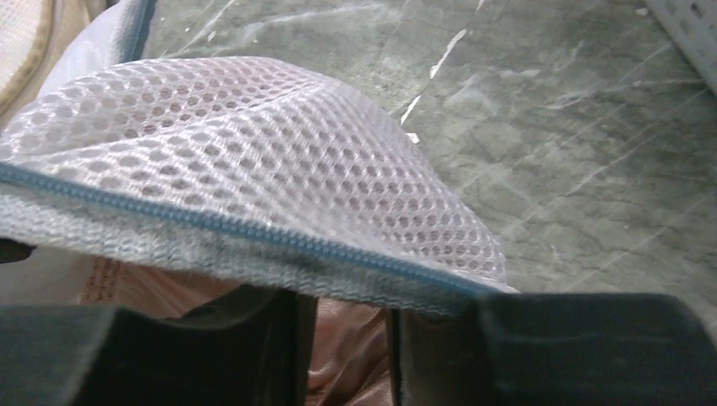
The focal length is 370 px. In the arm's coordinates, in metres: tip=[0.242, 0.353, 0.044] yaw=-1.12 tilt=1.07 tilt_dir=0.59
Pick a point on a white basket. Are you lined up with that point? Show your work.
White basket: pixel (693, 30)
Spot straight below the gripper: (350, 247)
Error right in the image: about 0.136 m
Error up in the image: about 0.083 m
Image right, in the arm's axes = (cos(yaw), sin(yaw)) = (cos(-1.12), sin(-1.12)) = (0.436, -0.900)
Image up, in the arm's axes = (-sin(yaw), cos(yaw)) = (0.900, 0.436)
Move = error right * image right + error up * image up = 0.136 * (0.436, -0.900) + 0.083 * (0.900, 0.436) = (0.134, -0.086) m
Goal = tip + move = (0.242, 0.353) + (0.134, -0.086) = (0.376, 0.267) m
Distance to move = sqrt(0.134^2 + (-0.086)^2) = 0.159 m
Lined up (within 0.02 m)? 0.159 >= 0.02, so no
